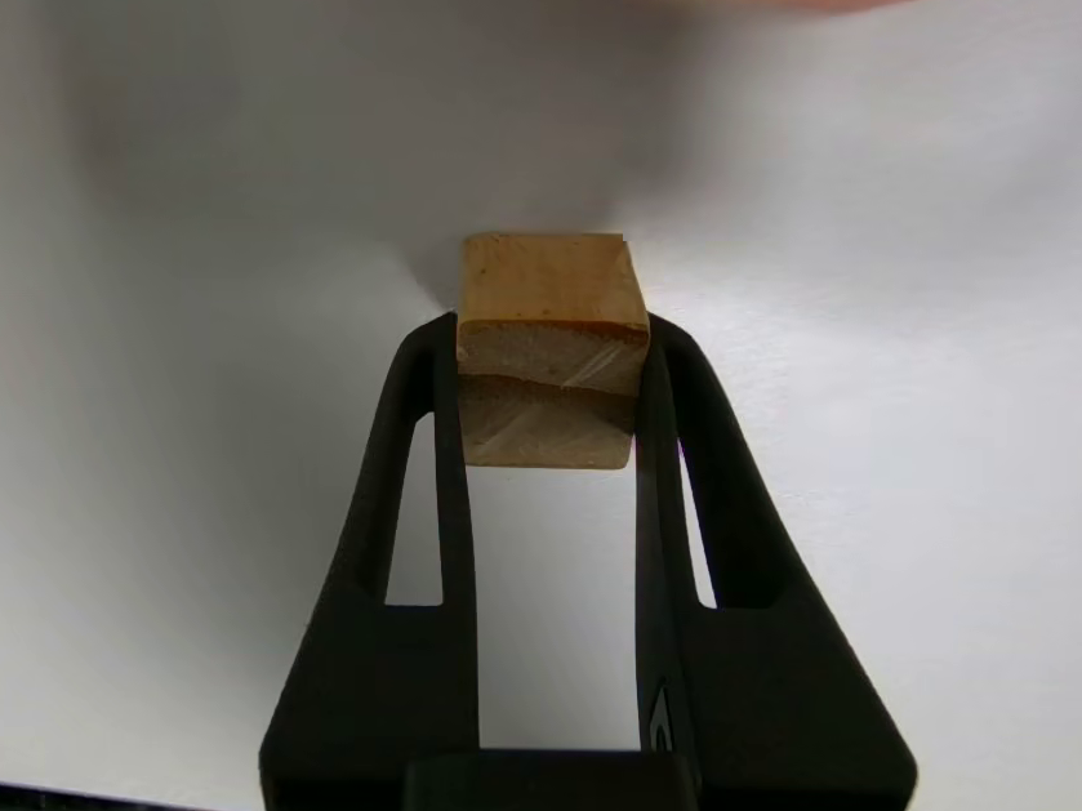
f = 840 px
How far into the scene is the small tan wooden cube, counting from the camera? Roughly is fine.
5 in

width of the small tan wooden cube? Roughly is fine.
1 in

